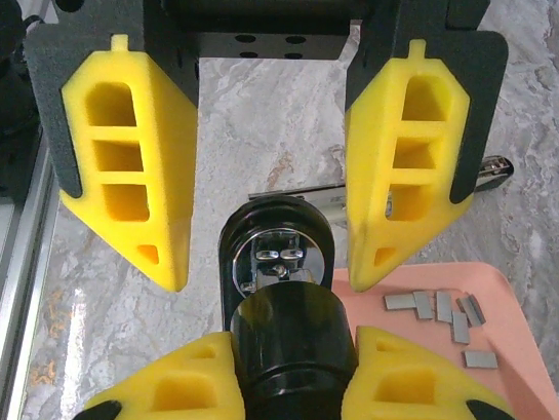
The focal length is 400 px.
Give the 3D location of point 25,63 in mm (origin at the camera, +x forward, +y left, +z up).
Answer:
(440, 280, 162)

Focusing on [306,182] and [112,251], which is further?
[306,182]

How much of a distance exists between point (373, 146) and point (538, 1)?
75.3cm

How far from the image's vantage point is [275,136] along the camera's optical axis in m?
0.432

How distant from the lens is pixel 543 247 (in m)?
0.386

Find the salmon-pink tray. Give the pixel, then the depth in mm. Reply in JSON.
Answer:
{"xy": [516, 374], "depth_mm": 302}

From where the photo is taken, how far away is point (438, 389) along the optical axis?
0.215ft

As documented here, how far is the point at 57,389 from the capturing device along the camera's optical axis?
287mm

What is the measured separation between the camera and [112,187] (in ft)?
0.326

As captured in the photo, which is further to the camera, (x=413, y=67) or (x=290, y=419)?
(x=413, y=67)

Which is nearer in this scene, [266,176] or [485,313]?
[485,313]

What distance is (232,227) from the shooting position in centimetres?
11.7

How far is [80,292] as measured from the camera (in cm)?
32.5

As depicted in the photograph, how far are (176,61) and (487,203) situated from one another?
386mm

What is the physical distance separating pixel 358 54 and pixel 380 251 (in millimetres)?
62

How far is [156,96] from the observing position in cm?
9.2

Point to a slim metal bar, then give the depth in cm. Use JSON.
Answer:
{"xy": [495, 169], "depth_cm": 39.8}

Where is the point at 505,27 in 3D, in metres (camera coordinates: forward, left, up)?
(0.592, -0.343, 0.277)

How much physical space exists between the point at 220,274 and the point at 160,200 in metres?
0.035
